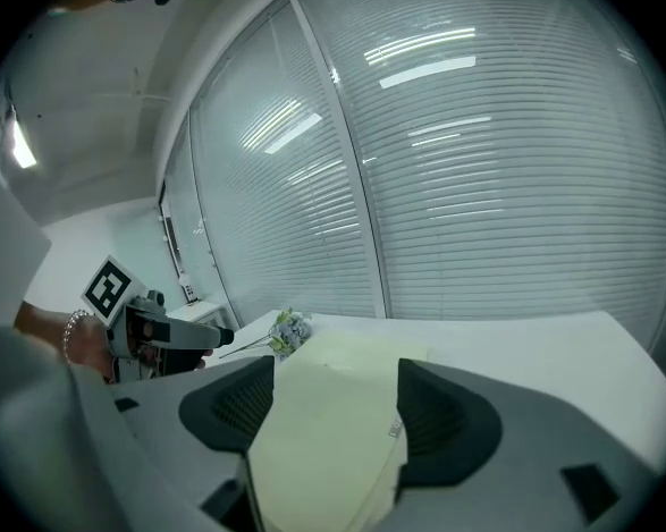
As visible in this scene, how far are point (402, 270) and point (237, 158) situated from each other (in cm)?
83.3

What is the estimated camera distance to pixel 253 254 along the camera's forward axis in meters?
0.773

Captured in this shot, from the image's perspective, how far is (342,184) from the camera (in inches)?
18.29

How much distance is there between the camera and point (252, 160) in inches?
24.21

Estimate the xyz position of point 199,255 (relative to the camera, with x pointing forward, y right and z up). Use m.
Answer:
(1.197, -1.103, 0.095)

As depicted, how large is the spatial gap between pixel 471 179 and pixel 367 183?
250mm

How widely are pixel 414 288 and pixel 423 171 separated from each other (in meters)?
0.298

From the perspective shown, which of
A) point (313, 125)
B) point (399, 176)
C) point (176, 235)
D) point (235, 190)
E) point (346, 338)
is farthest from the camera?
point (176, 235)

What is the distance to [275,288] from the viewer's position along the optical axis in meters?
0.755

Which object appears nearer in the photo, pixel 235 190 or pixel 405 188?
pixel 405 188

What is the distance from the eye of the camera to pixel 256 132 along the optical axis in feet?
1.847

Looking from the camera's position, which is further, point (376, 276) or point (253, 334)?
point (253, 334)

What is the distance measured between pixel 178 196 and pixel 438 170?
1.927 m

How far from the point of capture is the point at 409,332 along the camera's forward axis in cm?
38.4

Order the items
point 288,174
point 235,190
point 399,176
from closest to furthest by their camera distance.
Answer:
point 399,176 < point 288,174 < point 235,190

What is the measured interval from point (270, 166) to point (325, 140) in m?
0.247

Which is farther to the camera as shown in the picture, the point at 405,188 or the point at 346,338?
the point at 405,188

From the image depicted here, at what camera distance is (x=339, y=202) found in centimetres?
48.6

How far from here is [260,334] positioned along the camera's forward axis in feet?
1.808

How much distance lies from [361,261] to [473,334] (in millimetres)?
345

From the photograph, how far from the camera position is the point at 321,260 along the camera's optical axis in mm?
578

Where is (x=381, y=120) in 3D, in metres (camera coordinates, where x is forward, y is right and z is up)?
(0.359, 0.126, 0.372)

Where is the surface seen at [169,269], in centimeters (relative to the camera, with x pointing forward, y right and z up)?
(204.0, -252.9, -2.5)
